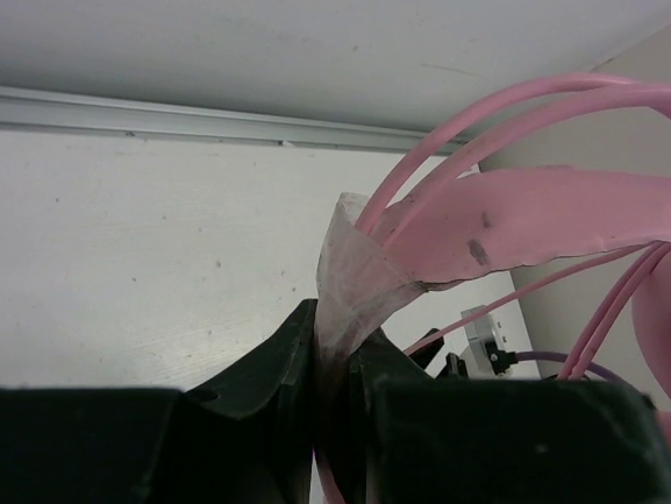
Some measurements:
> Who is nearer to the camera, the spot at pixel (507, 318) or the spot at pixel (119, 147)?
The spot at pixel (119, 147).
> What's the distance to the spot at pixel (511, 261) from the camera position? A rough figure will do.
0.10 meters.
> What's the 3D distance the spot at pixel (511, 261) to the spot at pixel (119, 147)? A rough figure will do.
0.52 meters.
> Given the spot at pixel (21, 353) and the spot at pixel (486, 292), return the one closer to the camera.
The spot at pixel (21, 353).
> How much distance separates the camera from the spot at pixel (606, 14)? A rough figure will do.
0.67 meters.
